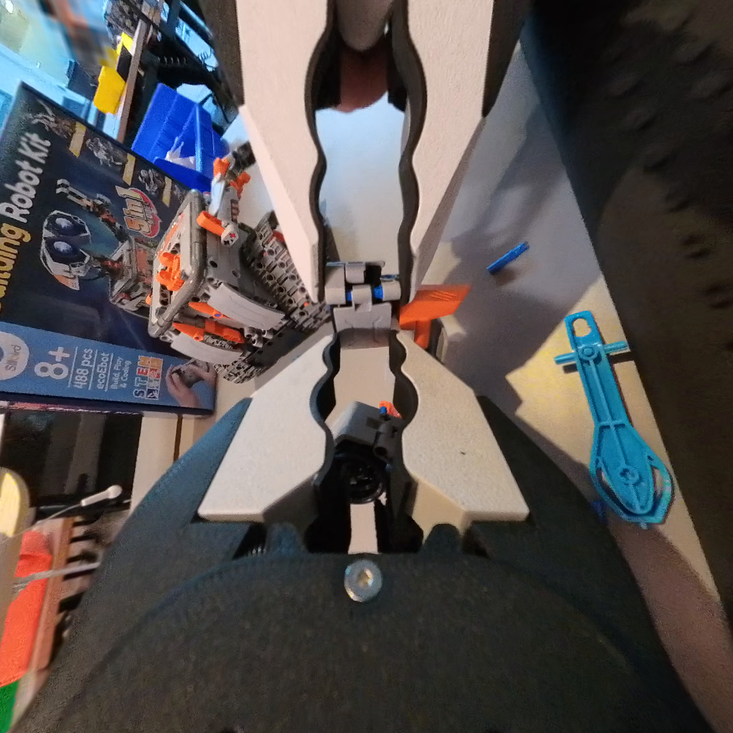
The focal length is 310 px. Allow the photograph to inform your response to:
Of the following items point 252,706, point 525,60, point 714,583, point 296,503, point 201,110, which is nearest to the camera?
point 252,706

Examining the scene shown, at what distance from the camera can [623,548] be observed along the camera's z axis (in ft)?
0.439

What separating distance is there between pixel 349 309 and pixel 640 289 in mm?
128

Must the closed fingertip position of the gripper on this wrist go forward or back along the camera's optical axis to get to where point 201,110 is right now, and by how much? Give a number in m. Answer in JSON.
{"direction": "forward", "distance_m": 0.373}

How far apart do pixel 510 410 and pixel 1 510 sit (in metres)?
0.403

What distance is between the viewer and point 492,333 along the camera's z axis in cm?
18.8

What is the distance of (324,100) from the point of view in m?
0.116

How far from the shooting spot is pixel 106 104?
188.1 centimetres

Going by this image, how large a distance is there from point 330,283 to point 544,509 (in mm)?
100

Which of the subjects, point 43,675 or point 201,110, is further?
point 43,675

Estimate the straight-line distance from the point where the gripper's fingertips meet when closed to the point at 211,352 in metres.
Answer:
0.176

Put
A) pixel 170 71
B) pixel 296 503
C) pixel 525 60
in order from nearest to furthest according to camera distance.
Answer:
pixel 296 503 → pixel 525 60 → pixel 170 71

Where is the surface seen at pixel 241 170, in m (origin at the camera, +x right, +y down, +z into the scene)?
(-0.105, -0.164, 0.258)

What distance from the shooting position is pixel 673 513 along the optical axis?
0.126 metres

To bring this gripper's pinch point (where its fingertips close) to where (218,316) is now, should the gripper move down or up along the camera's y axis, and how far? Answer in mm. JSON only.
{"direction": "up", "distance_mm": 23}

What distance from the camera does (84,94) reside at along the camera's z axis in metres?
2.435

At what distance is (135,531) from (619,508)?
0.565 ft

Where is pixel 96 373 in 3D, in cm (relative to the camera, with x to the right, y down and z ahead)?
(-26.8, 0.7, 30.5)

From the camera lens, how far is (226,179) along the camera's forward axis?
0.248 m

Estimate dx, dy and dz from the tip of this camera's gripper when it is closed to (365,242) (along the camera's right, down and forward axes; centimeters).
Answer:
(-0.1, -9.6, 12.4)

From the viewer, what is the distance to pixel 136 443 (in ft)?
4.211

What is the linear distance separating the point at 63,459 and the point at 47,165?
121.8 cm

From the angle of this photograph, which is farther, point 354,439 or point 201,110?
point 201,110

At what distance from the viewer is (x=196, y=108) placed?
0.522m

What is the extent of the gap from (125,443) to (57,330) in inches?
48.63

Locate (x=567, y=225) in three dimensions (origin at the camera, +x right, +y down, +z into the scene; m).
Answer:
(0.113, -0.079, 0.173)

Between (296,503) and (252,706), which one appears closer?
(252,706)
